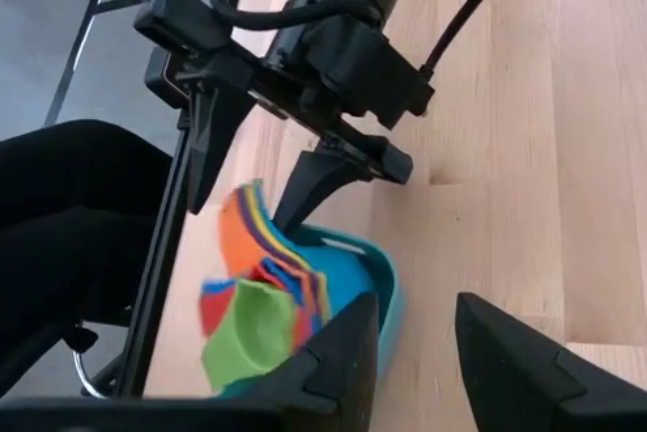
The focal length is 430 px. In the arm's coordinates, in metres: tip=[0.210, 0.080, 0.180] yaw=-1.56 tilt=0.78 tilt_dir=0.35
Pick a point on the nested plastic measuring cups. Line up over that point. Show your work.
Nested plastic measuring cups: pixel (264, 280)
Spot straight below the gripper: (485, 360)
Offset right in the picture ~ -0.129 m
Offset up in the picture ~ 0.046 m
Picture right, in the arm's axes = (cos(yaw), sin(yaw)) = (cos(-1.56), sin(-1.56)) = (0.011, -1.000)
Picture up, in the arm's axes = (-sin(yaw), cos(yaw)) = (1.000, 0.011)
Move = offset right * picture right + offset up * picture up = -0.129 * (0.011, -1.000) + 0.046 * (1.000, 0.011) = (0.045, 0.130) m
Goal = tip + move = (0.210, 0.080) + (0.045, 0.130) = (0.255, 0.210) m
Distance to move = sqrt(0.045**2 + 0.130**2) = 0.138 m
Lined up before the move (within 0.02 m)? 0.138 >= 0.02, so no
